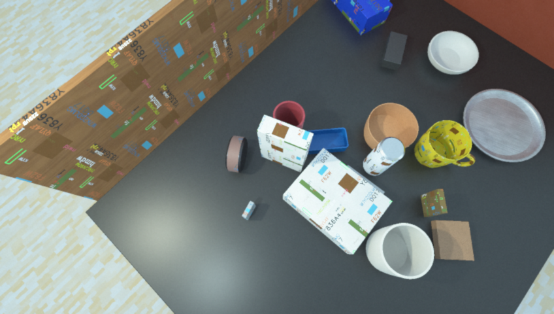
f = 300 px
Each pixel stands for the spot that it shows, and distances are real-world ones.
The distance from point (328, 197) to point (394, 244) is 19.3 cm.
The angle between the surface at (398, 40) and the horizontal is 0 degrees.
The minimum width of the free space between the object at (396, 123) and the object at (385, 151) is 0.6 cm.
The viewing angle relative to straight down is 18 degrees.
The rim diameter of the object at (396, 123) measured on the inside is 11.7 cm.
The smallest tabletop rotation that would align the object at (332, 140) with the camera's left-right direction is 5 degrees.
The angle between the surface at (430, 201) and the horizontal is 90 degrees.
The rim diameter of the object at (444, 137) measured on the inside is 9.3 cm.
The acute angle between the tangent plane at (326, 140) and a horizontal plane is 0 degrees.
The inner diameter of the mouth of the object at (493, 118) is 19.5 cm.
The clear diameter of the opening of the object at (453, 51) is 12.2 cm.
